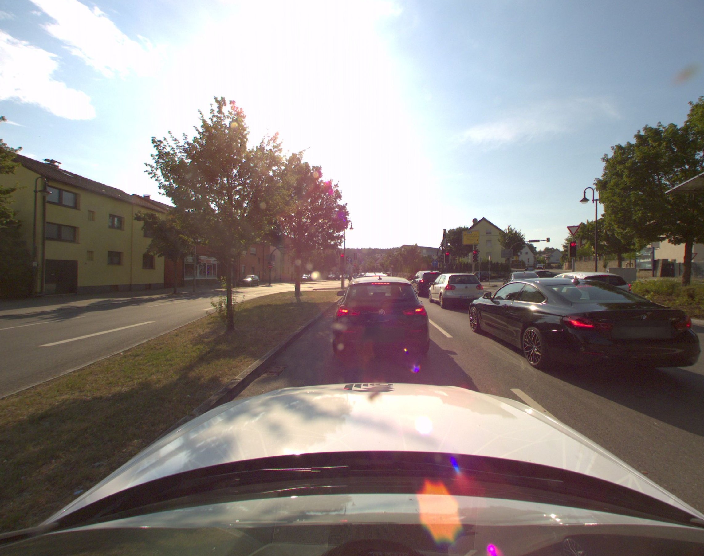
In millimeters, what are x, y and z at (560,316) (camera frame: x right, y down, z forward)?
(2944, 534, 4091)

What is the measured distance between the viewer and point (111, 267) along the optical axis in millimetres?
23178

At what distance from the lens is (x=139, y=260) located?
2587 cm

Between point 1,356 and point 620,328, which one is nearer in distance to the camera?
point 620,328

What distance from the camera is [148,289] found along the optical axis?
27265 mm

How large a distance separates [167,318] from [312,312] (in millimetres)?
5111

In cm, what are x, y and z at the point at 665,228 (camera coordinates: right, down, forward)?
(1387, -218, 1251)

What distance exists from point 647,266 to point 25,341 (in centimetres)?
5302

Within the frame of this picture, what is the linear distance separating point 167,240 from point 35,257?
6620 millimetres

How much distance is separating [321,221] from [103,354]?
37.4 ft

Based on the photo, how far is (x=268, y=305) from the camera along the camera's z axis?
13.7m

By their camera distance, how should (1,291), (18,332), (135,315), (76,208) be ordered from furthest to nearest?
1. (76,208)
2. (1,291)
3. (135,315)
4. (18,332)

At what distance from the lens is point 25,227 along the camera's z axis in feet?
59.6

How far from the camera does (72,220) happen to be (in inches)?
790

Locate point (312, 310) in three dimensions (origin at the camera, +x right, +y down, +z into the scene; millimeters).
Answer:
(-1475, 1206, 11524)

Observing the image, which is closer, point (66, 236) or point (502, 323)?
point (502, 323)

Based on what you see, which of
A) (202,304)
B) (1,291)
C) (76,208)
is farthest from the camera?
(76,208)

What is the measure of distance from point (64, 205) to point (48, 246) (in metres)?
2.93

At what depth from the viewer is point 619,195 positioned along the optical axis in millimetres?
13002

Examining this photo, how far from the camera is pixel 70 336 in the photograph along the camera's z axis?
790cm

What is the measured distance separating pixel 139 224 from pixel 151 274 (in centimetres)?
443

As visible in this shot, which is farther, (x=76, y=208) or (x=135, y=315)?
(x=76, y=208)

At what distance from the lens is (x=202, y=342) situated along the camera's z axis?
6205mm
